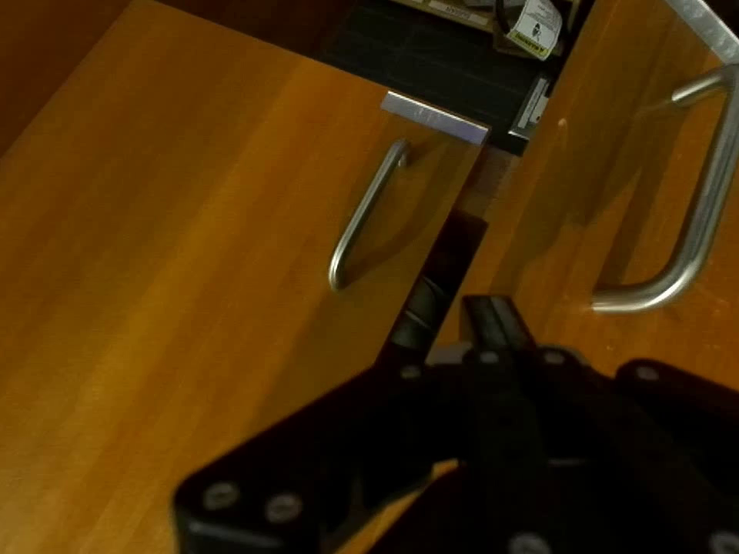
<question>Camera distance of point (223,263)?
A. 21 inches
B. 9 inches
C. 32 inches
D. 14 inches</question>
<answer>D. 14 inches</answer>
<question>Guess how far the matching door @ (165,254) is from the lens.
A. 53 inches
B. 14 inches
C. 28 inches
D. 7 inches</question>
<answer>B. 14 inches</answer>
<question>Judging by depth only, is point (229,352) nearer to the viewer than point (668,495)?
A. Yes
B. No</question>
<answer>B. No</answer>
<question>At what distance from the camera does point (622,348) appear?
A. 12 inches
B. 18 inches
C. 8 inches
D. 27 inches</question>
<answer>C. 8 inches</answer>
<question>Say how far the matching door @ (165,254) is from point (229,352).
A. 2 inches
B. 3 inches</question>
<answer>B. 3 inches</answer>
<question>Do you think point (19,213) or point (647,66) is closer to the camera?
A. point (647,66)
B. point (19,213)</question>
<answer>A. point (647,66)</answer>
